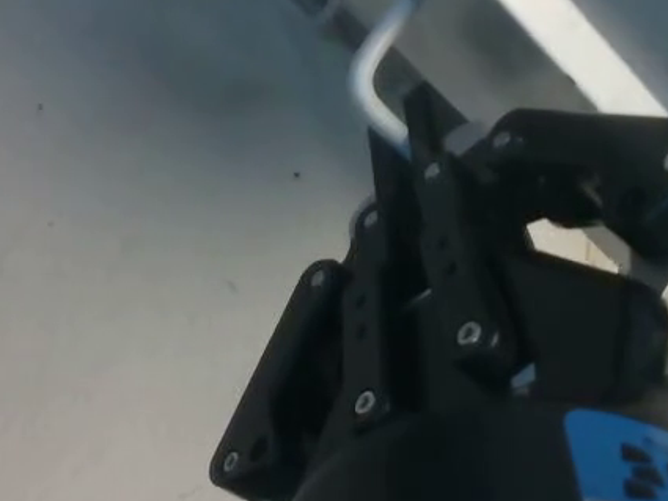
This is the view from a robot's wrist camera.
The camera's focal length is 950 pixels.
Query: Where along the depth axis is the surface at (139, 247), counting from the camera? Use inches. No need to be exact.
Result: Approximately 21 inches
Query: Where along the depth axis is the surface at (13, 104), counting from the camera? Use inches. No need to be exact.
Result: Approximately 19 inches
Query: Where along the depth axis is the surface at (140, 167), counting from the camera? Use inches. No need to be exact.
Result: Approximately 20 inches
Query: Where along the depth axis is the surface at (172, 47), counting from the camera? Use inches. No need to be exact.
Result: Approximately 20 inches
